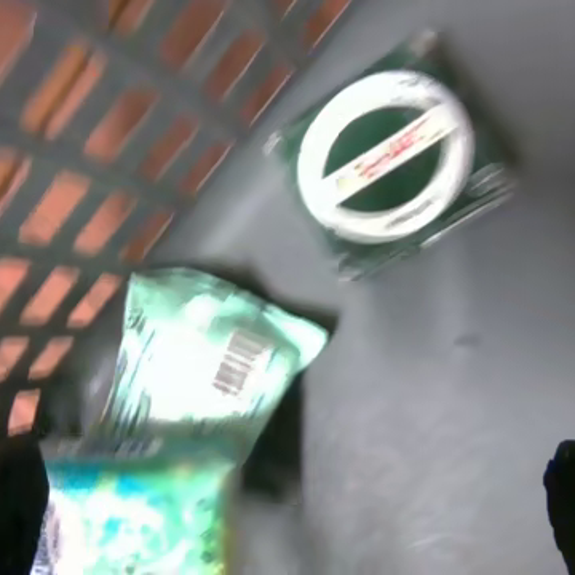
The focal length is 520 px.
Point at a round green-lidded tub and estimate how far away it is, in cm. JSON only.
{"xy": [392, 144], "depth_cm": 17.5}
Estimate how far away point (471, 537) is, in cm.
18.8
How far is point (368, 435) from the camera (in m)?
0.201
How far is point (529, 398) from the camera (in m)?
0.183
